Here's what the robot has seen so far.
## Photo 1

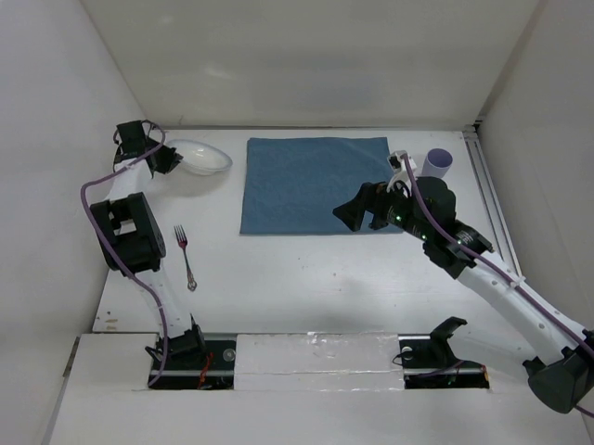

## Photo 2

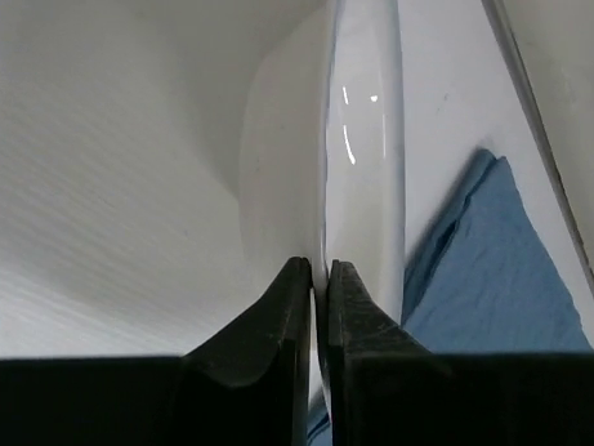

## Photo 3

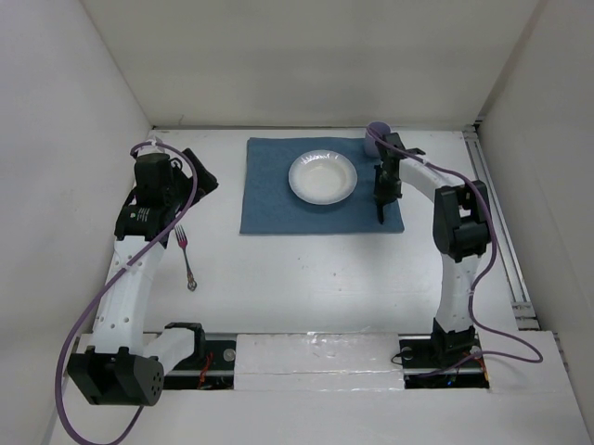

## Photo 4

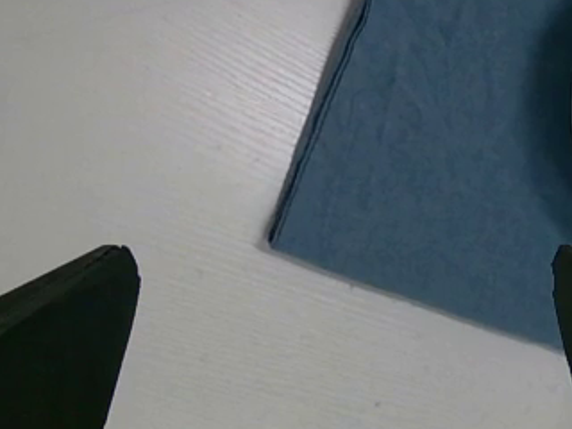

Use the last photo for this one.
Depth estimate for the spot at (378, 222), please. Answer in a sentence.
The estimated depth of the spot at (378, 222) from the camera is 41.3 cm.
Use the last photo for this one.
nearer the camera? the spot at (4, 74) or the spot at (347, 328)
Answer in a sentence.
Between the spot at (4, 74) and the spot at (347, 328), the one more in the foreground is the spot at (4, 74).
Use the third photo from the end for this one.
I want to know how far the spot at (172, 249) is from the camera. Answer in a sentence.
Along the camera's viewing axis, the spot at (172, 249) is 24.0 cm out.
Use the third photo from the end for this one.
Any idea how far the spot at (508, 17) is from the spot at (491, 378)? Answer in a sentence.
As the crow flies, the spot at (508, 17) to the spot at (491, 378) is 38.3 cm.
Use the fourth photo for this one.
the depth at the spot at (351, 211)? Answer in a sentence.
Measured from the camera, the spot at (351, 211) is 40.7 cm away.
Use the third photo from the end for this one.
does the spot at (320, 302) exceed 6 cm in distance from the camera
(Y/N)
Y
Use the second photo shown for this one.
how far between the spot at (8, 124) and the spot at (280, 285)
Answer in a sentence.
A string stretched from the spot at (8, 124) to the spot at (280, 285) would measure 13.0 cm.
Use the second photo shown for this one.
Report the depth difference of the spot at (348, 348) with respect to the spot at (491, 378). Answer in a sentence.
Depth-wise, the spot at (348, 348) exceeds the spot at (491, 378) by 4.8 cm.
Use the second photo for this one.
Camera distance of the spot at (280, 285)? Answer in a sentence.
Relative to the camera, the spot at (280, 285) sits at a depth of 11.9 cm.
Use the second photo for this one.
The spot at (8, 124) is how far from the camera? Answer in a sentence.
The range from the camera to the spot at (8, 124) is 18.8 cm.
